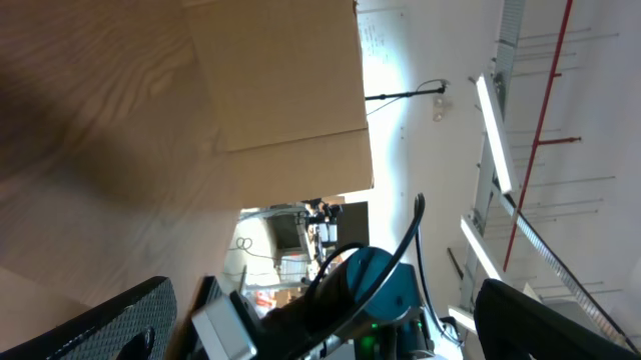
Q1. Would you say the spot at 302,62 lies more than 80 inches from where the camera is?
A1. no

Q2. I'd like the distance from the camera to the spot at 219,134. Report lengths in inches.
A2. approx. 35.5 inches

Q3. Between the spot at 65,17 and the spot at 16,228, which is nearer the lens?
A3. the spot at 16,228

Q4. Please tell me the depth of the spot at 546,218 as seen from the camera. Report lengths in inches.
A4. approx. 145.8 inches

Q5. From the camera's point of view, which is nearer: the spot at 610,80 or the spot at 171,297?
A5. the spot at 171,297

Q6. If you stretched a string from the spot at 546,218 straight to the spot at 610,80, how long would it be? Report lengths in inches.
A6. approx. 62.6 inches

